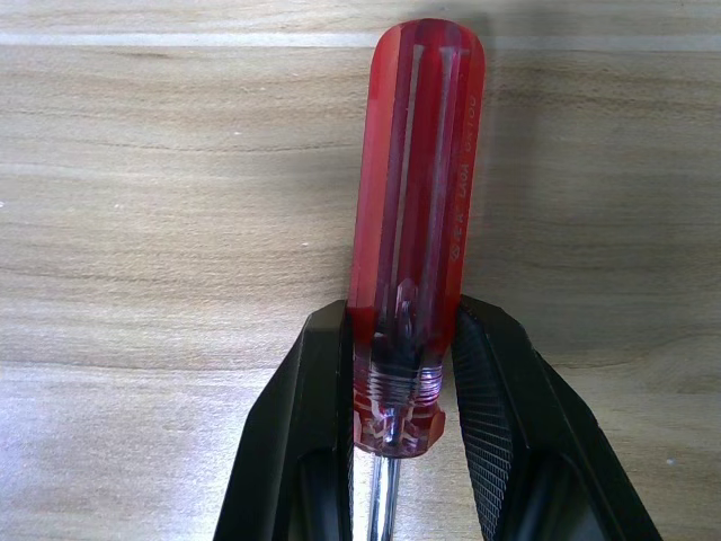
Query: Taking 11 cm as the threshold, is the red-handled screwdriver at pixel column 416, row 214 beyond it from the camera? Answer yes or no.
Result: No
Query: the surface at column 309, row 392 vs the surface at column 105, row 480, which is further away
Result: The surface at column 105, row 480
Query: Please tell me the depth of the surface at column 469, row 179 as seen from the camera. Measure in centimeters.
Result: 8.3 cm
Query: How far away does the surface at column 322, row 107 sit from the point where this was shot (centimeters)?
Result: 10.3 cm
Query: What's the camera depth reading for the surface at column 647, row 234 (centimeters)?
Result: 10.1 cm
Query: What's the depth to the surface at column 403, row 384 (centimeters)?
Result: 9.0 cm
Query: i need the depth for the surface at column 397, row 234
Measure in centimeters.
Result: 8.4 cm
